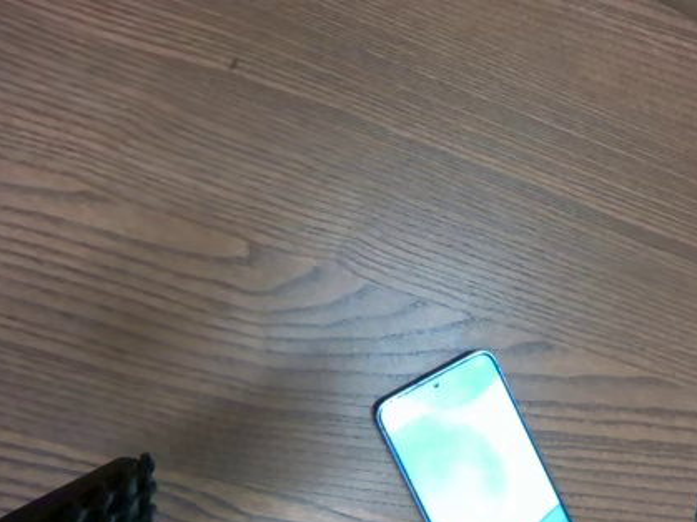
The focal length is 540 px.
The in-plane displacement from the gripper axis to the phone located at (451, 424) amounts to 2 cm right and 12 cm down.
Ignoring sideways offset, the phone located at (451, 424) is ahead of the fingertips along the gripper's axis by 17 cm.
